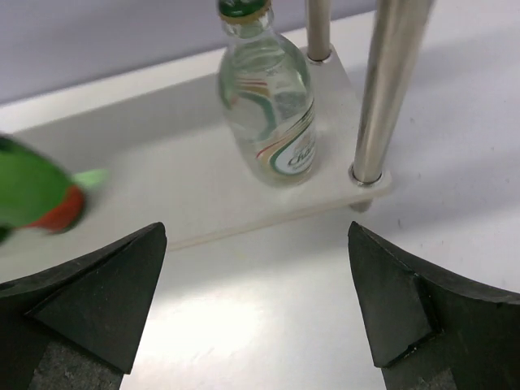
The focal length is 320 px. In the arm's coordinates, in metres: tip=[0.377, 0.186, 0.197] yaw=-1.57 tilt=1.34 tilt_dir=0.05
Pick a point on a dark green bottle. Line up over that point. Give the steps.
Dark green bottle: pixel (41, 197)
Where the gripper would land: (299, 294)
Offset right in the picture ~ -0.201 m
Offset up in the picture ~ 0.063 m
Picture right, in the arm's axes = (cos(yaw), sin(yaw)) = (cos(-1.57), sin(-1.57)) = (0.001, -1.000)
Picture up, in the arm's axes = (-sin(yaw), cos(yaw)) = (1.000, 0.001)
Move = offset right * picture right + offset up * picture up = -0.201 * (0.001, -1.000) + 0.063 * (1.000, 0.001) = (0.063, 0.201) m
New position = tip + move = (0.377, 0.186) + (0.063, 0.201) = (0.440, 0.387) m
Length of the move = sqrt(0.063**2 + 0.201**2) = 0.211 m
Lined up to begin with (within 0.02 m)? 0.211 >= 0.02, so no
